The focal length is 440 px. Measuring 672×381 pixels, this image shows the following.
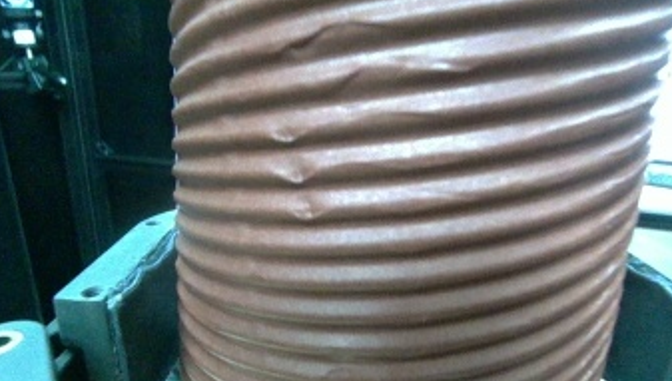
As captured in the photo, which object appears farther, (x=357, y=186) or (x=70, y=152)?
(x=70, y=152)

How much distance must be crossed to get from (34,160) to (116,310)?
135.8 centimetres

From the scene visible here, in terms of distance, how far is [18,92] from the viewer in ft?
3.648

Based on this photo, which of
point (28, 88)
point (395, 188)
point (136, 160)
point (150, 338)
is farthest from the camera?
point (136, 160)

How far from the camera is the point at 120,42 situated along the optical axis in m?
1.197

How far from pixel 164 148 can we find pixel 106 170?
7.44 inches

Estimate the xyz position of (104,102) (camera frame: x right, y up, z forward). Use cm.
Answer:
(-65.9, 25.0, 124.3)

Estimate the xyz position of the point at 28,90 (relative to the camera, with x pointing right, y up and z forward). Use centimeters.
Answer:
(-78.3, 25.4, 111.0)

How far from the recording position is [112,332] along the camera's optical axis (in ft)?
0.211

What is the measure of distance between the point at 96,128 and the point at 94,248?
0.352 meters

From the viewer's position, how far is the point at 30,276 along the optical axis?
3.905ft

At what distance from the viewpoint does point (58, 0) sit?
110.4 centimetres

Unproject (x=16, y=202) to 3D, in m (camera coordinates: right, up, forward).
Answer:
(-0.846, -0.032, 1.144)

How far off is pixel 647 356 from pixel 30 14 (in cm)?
136.9

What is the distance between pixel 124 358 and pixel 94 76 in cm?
136.6

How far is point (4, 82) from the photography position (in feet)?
3.515

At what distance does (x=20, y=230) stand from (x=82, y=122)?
33.3 cm

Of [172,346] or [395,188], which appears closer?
[395,188]

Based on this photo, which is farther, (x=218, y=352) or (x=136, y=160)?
(x=136, y=160)

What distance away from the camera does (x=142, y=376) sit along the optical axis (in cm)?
7.0

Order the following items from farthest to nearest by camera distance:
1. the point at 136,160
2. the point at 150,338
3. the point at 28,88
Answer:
the point at 136,160 → the point at 28,88 → the point at 150,338

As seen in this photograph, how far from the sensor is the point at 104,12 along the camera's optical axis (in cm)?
117.3

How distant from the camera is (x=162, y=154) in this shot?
1.278 meters
